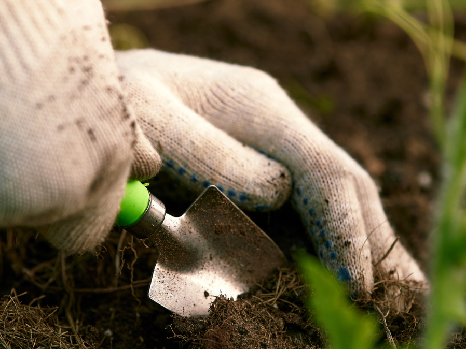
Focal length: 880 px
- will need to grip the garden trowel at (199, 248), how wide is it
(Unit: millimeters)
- Approximately 50 mm
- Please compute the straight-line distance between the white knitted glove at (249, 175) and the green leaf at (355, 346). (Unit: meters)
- Approximately 0.129 m
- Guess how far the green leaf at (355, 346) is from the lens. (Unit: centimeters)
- Approximately 23.3 cm
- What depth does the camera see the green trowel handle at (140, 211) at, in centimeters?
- Approximately 33.1 cm
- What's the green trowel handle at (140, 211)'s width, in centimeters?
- Approximately 2.3 cm
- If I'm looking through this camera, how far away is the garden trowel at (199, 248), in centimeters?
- Approximately 35.3 cm
